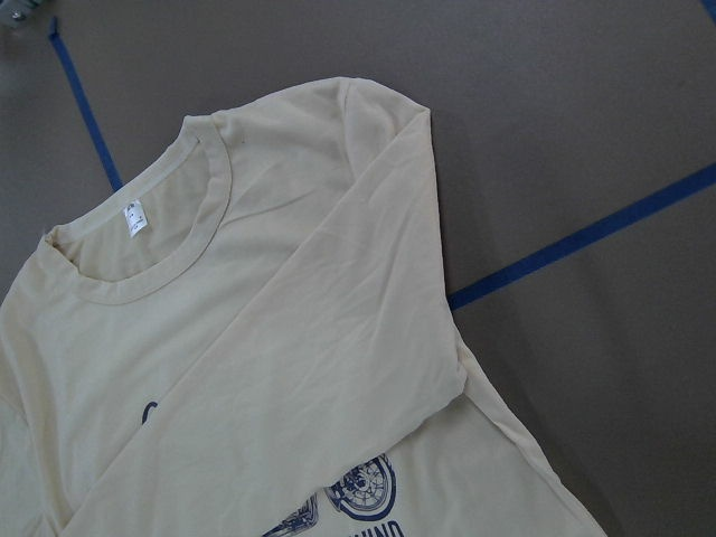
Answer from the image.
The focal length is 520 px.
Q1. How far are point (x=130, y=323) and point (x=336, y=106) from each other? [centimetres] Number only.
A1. 22.9

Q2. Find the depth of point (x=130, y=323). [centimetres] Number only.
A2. 40.2

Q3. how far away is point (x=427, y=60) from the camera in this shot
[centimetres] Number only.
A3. 33.2

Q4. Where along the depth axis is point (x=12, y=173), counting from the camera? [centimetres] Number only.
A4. 44.7

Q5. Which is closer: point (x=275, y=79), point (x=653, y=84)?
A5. point (x=653, y=84)

